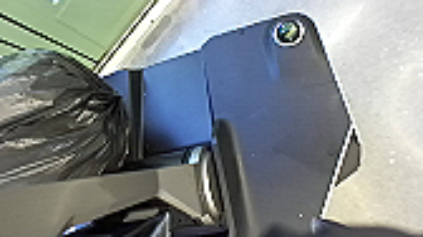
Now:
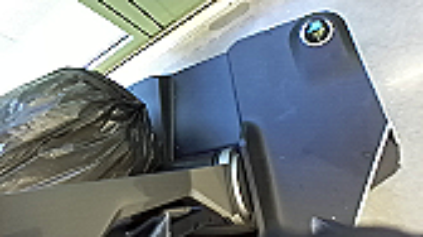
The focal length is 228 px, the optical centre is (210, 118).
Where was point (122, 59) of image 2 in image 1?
hidden
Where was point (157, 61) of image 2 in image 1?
hidden
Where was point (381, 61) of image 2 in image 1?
hidden
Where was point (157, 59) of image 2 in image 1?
hidden
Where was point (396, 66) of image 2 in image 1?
hidden
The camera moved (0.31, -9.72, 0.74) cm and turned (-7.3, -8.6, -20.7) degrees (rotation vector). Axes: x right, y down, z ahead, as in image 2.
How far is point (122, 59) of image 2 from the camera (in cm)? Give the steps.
Same point in image 1: hidden, so can't triangulate
Depth ≈ 98.2 cm
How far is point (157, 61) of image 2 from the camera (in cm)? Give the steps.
Same point in image 1: hidden, so can't triangulate
Depth ≈ 91.0 cm
